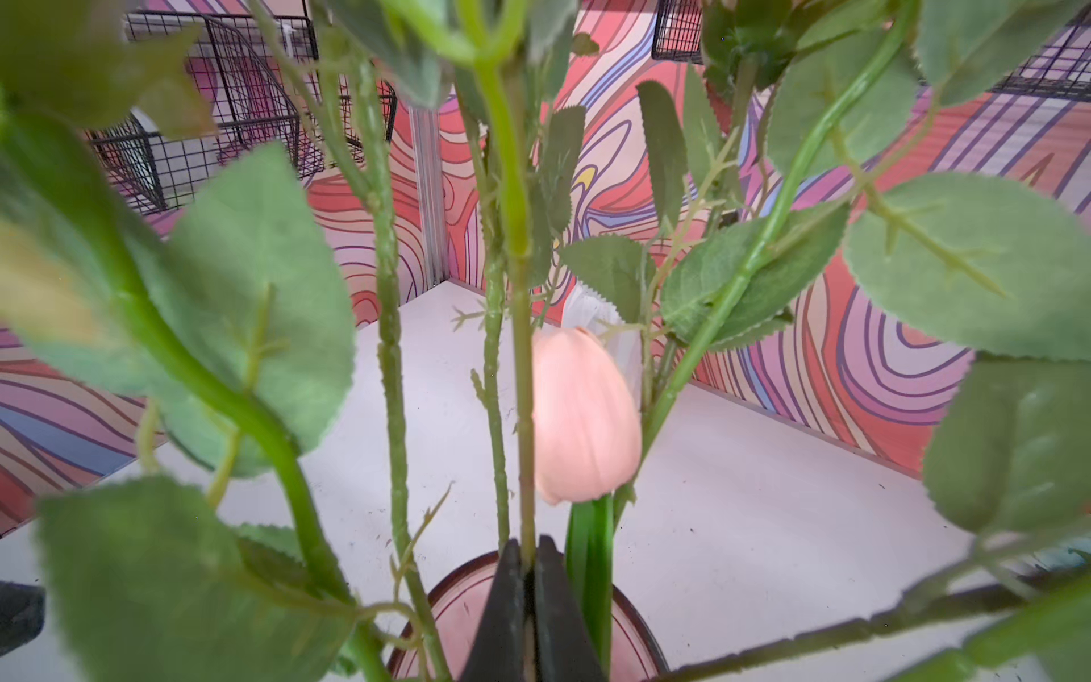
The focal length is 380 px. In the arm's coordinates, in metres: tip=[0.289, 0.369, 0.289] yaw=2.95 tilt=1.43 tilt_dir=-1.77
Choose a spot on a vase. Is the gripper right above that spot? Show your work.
Vase: pixel (460, 595)
Spot straight below the gripper: below the image
Offset right in the image ~ -0.021 m
Offset up in the image ~ 0.021 m
Image right, in the arm's axes = (cos(yaw), sin(yaw)) = (cos(2.95), sin(2.95)) = (-0.982, 0.190)
Image up, in the arm's axes = (-sin(yaw), cos(yaw)) = (-0.190, -0.982)
Move = offset right * image right + offset up * image up = -0.021 * (-0.982, 0.190) + 0.021 * (-0.190, -0.982) = (0.017, -0.025) m
New position = tip + move = (0.289, 0.369) + (0.017, -0.025) = (0.306, 0.344) m
Distance to move = sqrt(0.017**2 + (-0.025)**2) = 0.030 m
Lined up (within 0.02 m)? 0.030 >= 0.02, so no
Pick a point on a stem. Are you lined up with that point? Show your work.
Stem: pixel (861, 83)
Spot straight below the gripper: below the image
Offset right in the image ~ 0.083 m
Offset up in the image ~ 0.061 m
Image right, in the arm's axes = (cos(yaw), sin(yaw)) = (cos(2.95), sin(2.95)) = (-0.982, 0.190)
Image up, in the arm's axes = (-sin(yaw), cos(yaw)) = (-0.190, -0.982)
Move = offset right * image right + offset up * image up = 0.083 * (-0.982, 0.190) + 0.061 * (-0.190, -0.982) = (-0.093, -0.044) m
New position = tip + move = (0.289, 0.369) + (-0.093, -0.044) = (0.196, 0.325) m
Distance to move = sqrt((-0.093)**2 + (-0.044)**2) = 0.103 m
Lined up (within 0.02 m)? 0.103 >= 0.02, so no
